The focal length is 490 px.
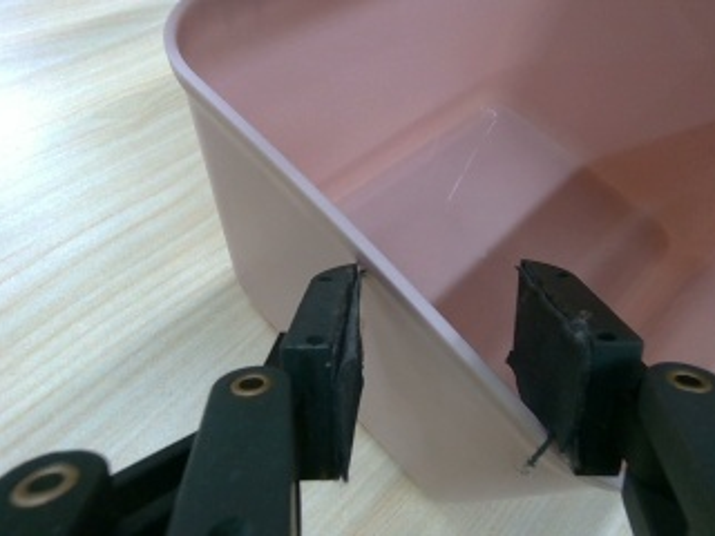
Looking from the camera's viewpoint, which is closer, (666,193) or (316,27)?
(316,27)

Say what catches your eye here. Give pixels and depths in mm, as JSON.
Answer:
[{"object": "box", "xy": [506, 144], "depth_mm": 294}]

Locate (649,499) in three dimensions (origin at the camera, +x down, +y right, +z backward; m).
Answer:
(0.032, 0.040, -0.063)

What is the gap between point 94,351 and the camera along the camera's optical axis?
21.3 centimetres

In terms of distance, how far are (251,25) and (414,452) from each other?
15.2 cm

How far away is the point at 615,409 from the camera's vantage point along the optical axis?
0.069m

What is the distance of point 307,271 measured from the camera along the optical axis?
5.31 inches

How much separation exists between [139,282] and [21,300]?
47 mm

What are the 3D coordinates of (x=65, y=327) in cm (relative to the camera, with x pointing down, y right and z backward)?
(2.5, -12.4, -21.8)

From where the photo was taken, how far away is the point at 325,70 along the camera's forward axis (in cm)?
20.0

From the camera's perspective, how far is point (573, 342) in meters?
0.071

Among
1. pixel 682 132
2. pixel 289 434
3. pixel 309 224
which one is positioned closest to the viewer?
pixel 289 434

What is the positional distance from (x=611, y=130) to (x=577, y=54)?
0.153 ft

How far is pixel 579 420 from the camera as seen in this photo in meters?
0.070

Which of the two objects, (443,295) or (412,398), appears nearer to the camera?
(412,398)

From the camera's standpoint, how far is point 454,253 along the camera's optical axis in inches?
9.90

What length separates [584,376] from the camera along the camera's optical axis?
0.224 ft

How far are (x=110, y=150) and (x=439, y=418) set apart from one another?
23.3 centimetres
